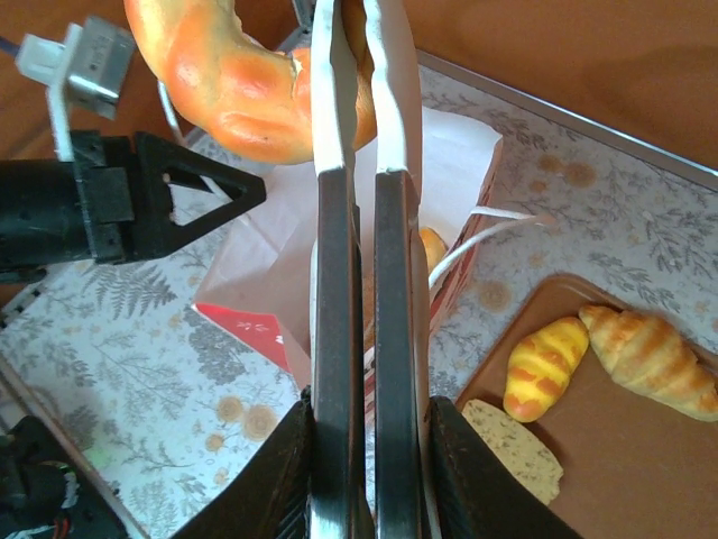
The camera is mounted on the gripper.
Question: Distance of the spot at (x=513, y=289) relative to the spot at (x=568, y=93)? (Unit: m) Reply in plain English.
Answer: Straight line: 0.304 metres.

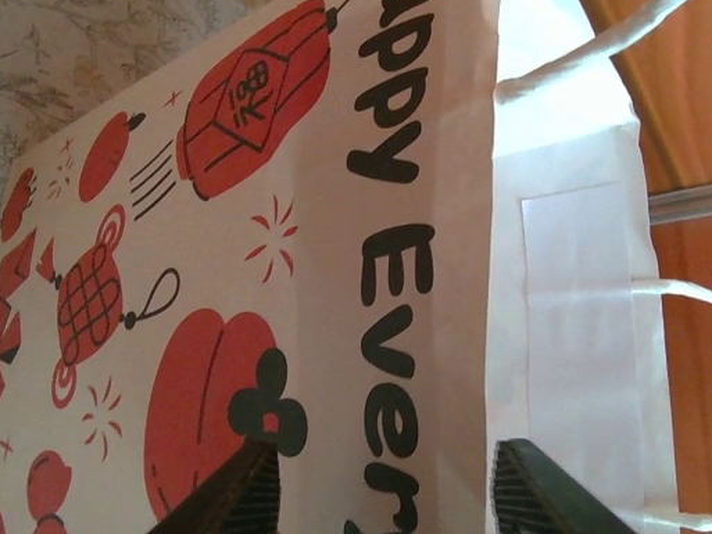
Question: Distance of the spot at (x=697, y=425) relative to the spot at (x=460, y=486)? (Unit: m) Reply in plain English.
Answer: Straight line: 0.800 metres.

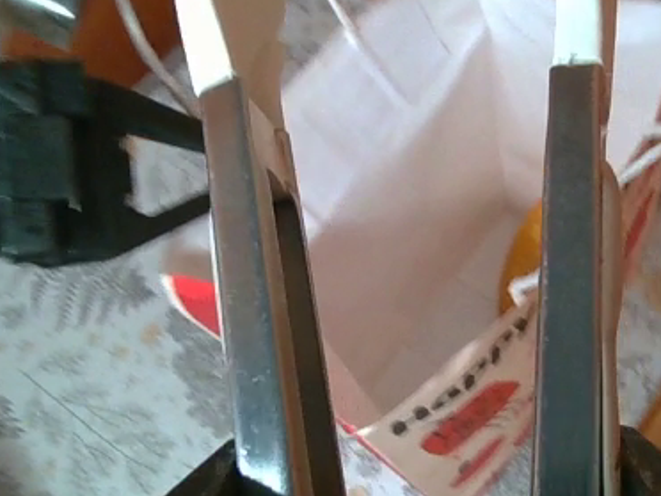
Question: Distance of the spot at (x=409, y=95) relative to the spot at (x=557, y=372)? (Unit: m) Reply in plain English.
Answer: Straight line: 0.270 metres.

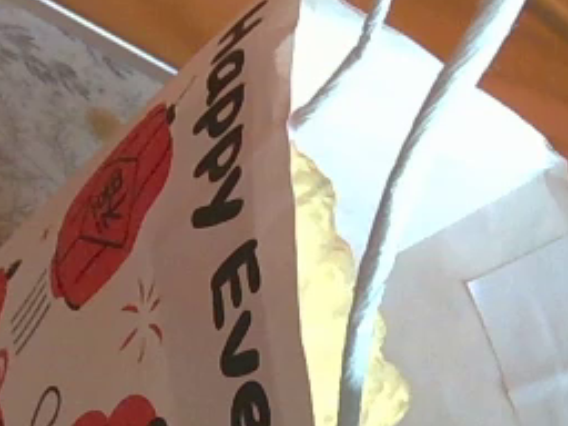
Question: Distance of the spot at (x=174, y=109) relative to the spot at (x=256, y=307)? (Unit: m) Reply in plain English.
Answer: Straight line: 0.074 metres.

